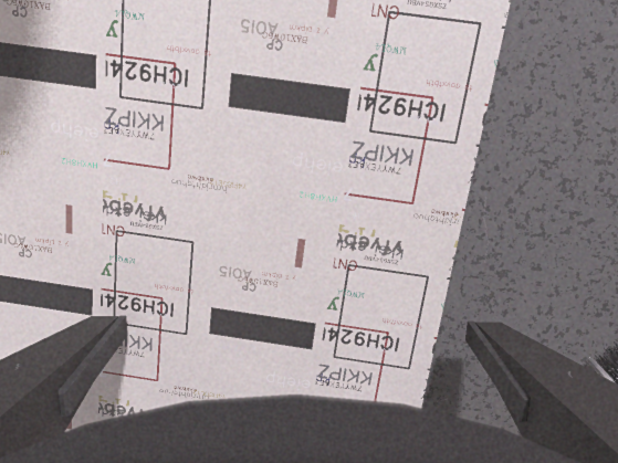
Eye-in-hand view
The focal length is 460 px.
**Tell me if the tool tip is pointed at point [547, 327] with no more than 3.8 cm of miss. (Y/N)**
N.

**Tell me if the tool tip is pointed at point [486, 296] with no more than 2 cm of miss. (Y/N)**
N.

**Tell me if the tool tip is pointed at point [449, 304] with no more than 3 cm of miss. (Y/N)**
N.

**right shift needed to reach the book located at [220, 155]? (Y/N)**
N.

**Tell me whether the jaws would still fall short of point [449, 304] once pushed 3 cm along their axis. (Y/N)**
N.

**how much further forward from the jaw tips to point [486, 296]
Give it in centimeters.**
Looks like 1.2 cm.

